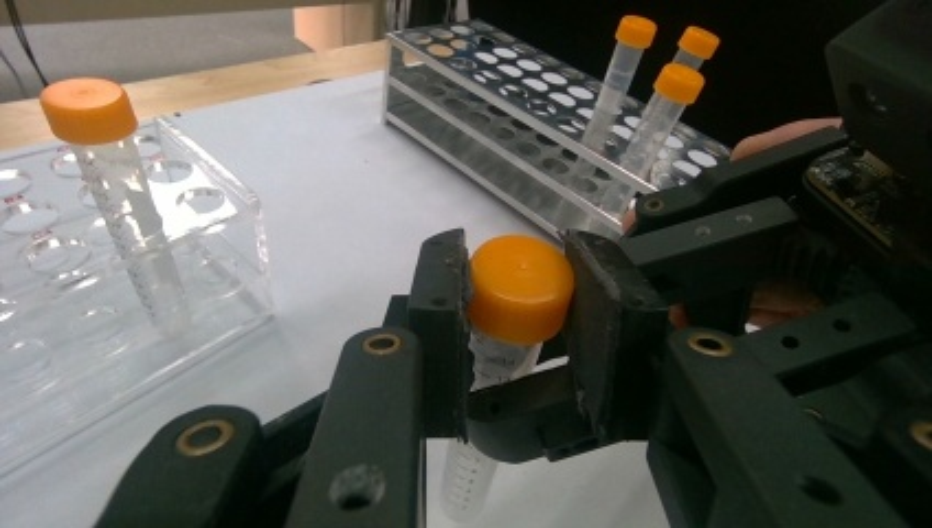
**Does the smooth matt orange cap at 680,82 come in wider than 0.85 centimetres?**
yes

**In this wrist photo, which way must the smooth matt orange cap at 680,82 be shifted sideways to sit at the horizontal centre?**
left

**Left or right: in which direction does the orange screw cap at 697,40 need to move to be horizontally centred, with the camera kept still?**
left

